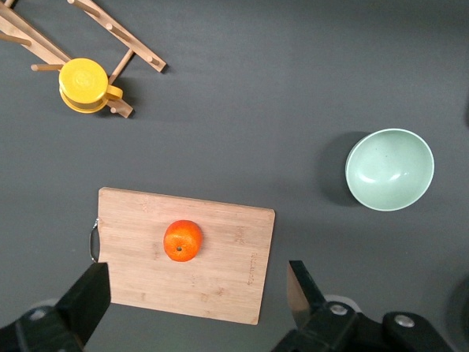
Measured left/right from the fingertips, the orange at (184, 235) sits 5.0 cm left.
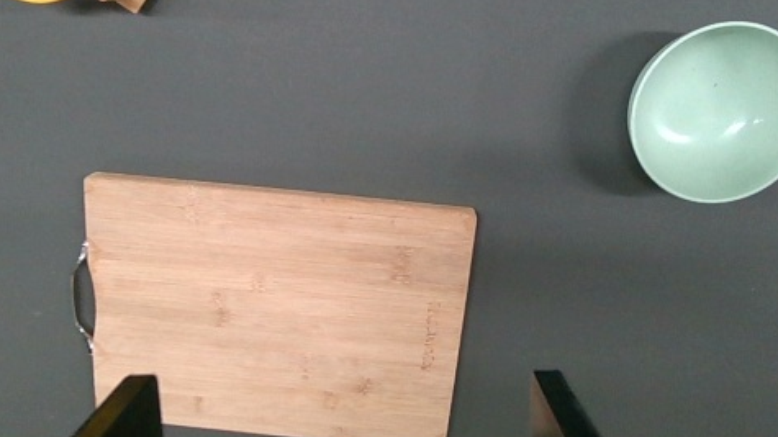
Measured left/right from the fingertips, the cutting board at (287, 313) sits 7.8 cm left.
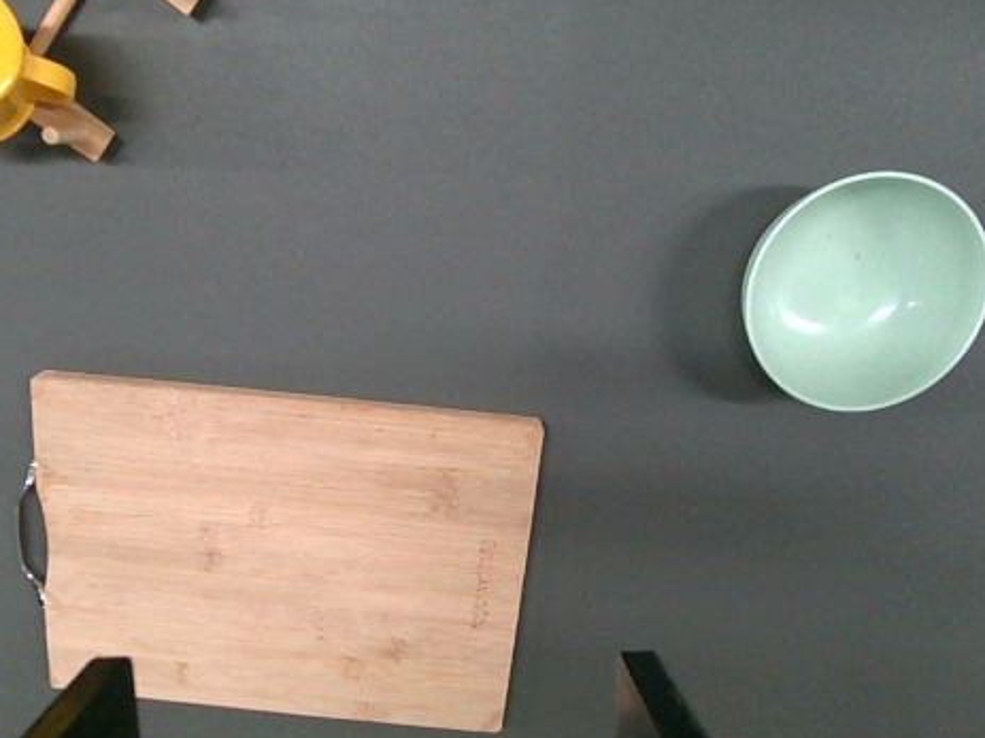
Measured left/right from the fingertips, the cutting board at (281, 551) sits 9.1 cm left.
